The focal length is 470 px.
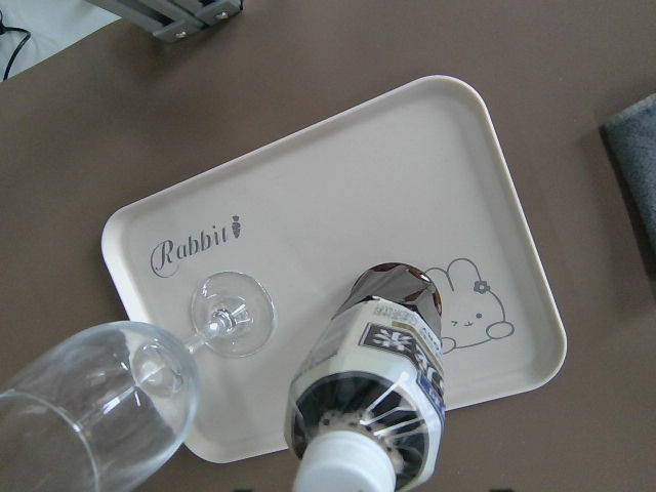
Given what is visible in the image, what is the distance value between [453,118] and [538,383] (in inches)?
7.45

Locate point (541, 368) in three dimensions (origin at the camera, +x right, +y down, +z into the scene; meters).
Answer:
(0.145, 0.085, 0.324)

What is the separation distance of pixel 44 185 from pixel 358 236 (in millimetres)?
266

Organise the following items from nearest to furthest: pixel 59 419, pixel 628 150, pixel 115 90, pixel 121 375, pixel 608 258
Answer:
pixel 59 419
pixel 121 375
pixel 628 150
pixel 608 258
pixel 115 90

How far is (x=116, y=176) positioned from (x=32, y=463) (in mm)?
242

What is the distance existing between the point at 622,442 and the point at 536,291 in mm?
122

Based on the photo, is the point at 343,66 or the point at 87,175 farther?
the point at 87,175

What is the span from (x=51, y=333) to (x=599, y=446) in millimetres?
445

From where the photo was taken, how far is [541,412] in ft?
1.096

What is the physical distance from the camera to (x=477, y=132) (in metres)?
0.312

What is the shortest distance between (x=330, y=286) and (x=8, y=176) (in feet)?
0.952

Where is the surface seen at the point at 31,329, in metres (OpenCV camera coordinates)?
(-0.265, 0.076, 0.421)

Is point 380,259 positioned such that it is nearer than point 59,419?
No

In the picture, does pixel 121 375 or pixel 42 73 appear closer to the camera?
pixel 121 375

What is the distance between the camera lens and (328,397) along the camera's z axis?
16.7cm

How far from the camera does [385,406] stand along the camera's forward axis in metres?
0.161

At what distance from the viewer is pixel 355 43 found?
322 mm

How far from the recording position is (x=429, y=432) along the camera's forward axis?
16.5cm

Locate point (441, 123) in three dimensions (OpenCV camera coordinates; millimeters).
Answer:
(75, -81, 317)

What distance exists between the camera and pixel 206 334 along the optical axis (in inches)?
14.93

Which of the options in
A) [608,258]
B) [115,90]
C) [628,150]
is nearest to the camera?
[628,150]

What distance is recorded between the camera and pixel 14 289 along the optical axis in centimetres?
41.8

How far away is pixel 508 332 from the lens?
1.078ft
